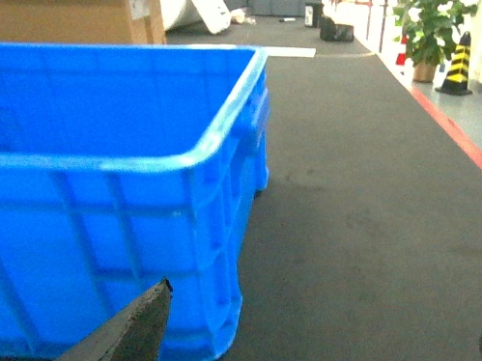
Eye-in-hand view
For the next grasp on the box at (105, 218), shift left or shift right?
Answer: Left.
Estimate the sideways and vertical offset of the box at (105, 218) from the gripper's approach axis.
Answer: 4.5 inches left; 1.8 inches down.
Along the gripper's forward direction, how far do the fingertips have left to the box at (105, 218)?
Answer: 4.3 inches.
